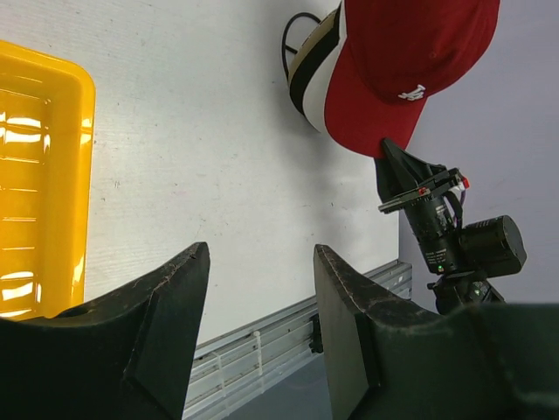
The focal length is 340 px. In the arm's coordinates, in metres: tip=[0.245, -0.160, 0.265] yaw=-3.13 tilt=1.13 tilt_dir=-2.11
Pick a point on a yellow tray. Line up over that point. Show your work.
Yellow tray: pixel (47, 94)
Where the gripper would land: (72, 229)
Gap right in the picture ≈ -0.028 m
Gap up in the picture ≈ 0.112 m
Picture right, in the arm's axes = (cos(yaw), sin(yaw)) = (cos(-3.13), sin(-3.13)) = (-1.000, -0.012)
Picture up, in the arm's axes = (-sin(yaw), cos(yaw)) = (0.012, -1.000)
Move = gap right · picture right + gap up · picture up = -0.028 · (-1.000, -0.012) + 0.112 · (0.012, -1.000) = (0.029, -0.112) m
New position = tip + move = (0.245, -0.160) + (0.029, -0.112) = (0.274, -0.272) m
Length of the move = √(0.029² + (-0.112)²) = 0.116 m
Lined up before the move (within 0.02 m)? 0.116 ≥ 0.02, so no
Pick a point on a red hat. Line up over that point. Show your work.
Red hat: pixel (390, 52)
Where the gripper would land: (72, 229)
Gap right in the picture ≈ 0.247 m
Gap up in the picture ≈ 0.186 m
Picture right, in the arm's axes = (cos(yaw), sin(yaw)) = (cos(-3.13), sin(-3.13)) = (-1.000, -0.012)
Picture up, in the arm's axes = (-sin(yaw), cos(yaw)) = (0.012, -1.000)
Move = gap right · picture right + gap up · picture up = 0.247 · (-1.000, -0.012) + 0.186 · (0.012, -1.000) = (-0.245, -0.189) m
New position = tip + move = (0.245, -0.160) + (-0.245, -0.189) = (0.000, -0.349) m
Length of the move = √((-0.245)² + (-0.189)²) = 0.309 m
Lined up before the move (within 0.02 m)? 0.309 ≥ 0.02, so no
